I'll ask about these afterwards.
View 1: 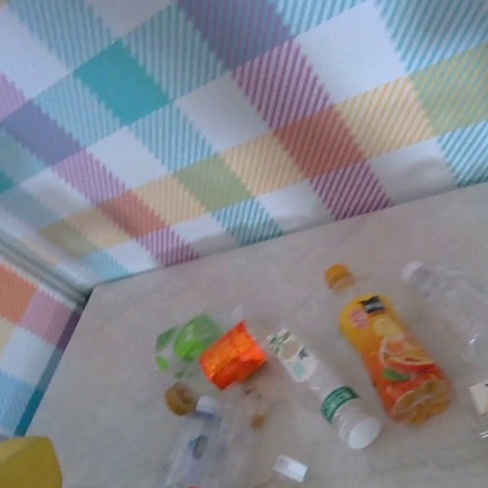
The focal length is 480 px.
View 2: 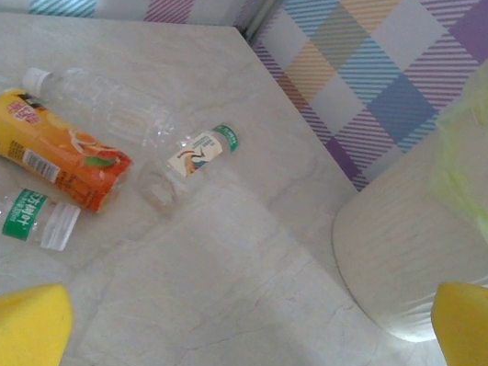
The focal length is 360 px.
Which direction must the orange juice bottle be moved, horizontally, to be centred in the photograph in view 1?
left
